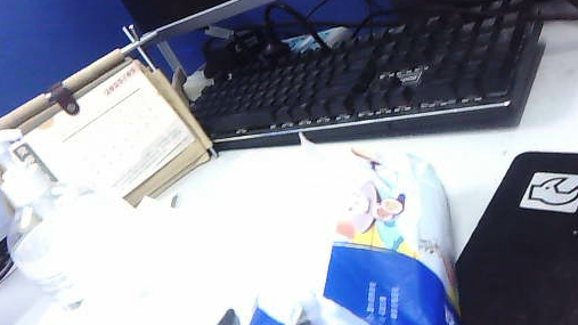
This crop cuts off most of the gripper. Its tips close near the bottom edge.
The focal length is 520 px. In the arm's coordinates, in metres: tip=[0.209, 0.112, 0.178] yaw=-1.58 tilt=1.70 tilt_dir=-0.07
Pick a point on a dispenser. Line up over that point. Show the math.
Dispenser: pixel (31, 186)
Spot straight below the gripper: below the picture
Offset right in the picture ≈ -0.262 m
Offset up in the picture ≈ 0.278 m
Picture right, in the arm's axes = (cos(yaw), sin(yaw)) = (cos(-1.58), sin(-1.58)) = (-0.009, -1.000)
Picture up, in the arm's axes = (-sin(yaw), cos(yaw)) = (1.000, -0.009)
Move = offset right × picture right + offset up × picture up = -0.262 × (-0.009, -1.000) + 0.278 × (1.000, -0.009) = (0.280, 0.259) m
New position = tip + move = (0.209, 0.112) + (0.280, 0.259) = (0.489, 0.371) m
Length of the move = √(0.280² + 0.259²) = 0.381 m
Lined up before the move (within 0.02 m)? 0.381 ≥ 0.02, so no
